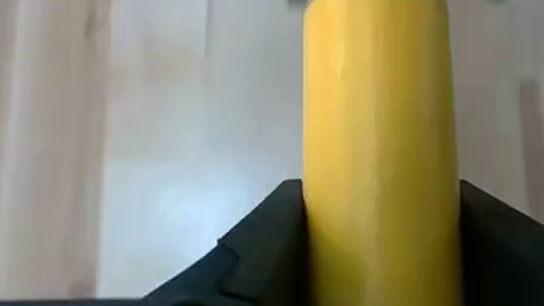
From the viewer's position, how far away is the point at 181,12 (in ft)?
0.73

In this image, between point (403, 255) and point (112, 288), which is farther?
point (112, 288)

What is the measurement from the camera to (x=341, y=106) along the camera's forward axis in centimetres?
8.6

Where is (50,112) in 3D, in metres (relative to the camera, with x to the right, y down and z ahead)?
(-0.095, -0.018, 0.225)

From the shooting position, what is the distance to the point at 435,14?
0.09 metres

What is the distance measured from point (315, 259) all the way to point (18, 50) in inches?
7.79

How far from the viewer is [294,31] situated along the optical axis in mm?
213

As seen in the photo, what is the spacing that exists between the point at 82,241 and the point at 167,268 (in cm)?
3.8

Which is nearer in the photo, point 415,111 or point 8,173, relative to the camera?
point 415,111

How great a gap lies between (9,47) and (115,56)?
0.162 ft

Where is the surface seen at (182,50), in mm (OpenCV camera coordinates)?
(-39, -45, 220)

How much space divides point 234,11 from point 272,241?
0.16 metres

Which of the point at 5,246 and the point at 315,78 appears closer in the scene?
the point at 315,78

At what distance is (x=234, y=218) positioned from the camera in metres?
0.21

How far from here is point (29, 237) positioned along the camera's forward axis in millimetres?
220

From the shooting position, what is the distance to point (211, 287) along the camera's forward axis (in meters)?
0.06

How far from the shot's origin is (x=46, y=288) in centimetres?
21.7

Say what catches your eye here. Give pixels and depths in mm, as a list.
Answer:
- yellow block [381,147]: 83 mm
